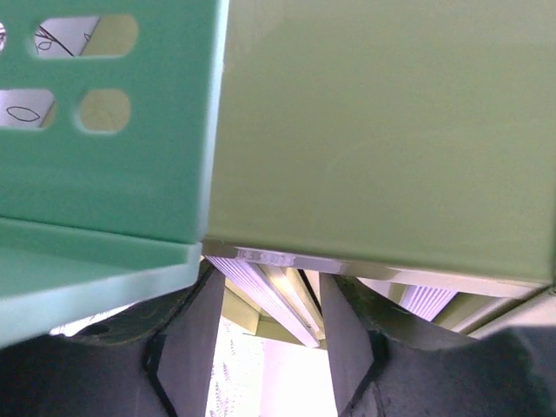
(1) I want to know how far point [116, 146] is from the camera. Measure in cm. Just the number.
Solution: 7.5
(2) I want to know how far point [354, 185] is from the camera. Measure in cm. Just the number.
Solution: 9.9
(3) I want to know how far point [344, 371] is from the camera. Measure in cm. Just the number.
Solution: 8.6
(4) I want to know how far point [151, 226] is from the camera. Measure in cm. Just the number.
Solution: 7.4
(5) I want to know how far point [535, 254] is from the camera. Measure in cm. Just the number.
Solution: 8.9
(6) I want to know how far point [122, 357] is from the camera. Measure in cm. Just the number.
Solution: 4.8
